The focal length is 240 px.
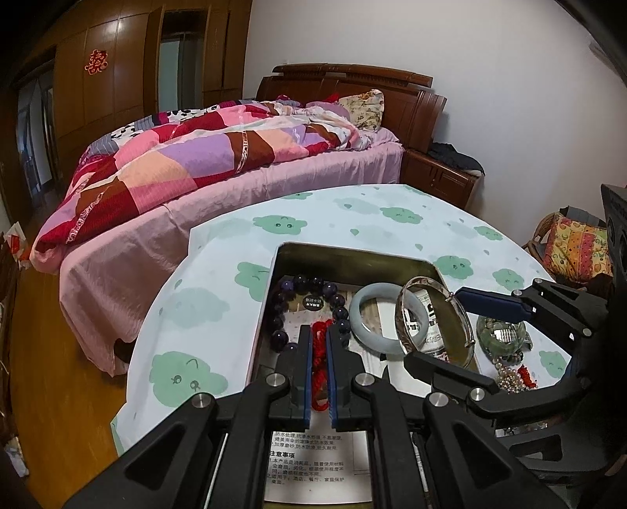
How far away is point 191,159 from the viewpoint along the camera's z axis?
2.088 ft

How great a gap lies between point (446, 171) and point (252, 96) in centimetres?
275.5

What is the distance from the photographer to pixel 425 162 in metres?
1.360

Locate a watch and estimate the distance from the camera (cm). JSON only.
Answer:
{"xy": [502, 333], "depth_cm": 17.8}

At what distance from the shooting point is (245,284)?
21.5 centimetres

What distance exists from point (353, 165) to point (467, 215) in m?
0.842

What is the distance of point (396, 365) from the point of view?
0.569ft

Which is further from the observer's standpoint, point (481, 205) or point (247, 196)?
point (481, 205)

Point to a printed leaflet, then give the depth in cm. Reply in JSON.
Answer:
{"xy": [306, 462], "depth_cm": 11.0}

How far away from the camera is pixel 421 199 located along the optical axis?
403 mm

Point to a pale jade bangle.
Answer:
(365, 325)

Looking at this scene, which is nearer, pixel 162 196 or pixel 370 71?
pixel 162 196

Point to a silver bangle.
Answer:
[399,318]

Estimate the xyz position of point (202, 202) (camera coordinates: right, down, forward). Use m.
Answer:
(-0.346, -0.205, 0.654)

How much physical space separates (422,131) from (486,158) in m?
0.542

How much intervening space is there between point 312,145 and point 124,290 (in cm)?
97.2

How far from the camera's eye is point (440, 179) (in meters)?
1.338

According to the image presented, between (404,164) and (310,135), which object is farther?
(404,164)

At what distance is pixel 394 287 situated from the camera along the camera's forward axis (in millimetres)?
218

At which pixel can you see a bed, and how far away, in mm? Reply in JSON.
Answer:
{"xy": [235, 157], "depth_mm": 743}

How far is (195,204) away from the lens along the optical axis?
25.21 inches

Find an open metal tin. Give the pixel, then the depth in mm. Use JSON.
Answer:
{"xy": [353, 251], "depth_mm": 208}

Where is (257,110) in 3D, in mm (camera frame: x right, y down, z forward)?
(-324, -883, 1097)
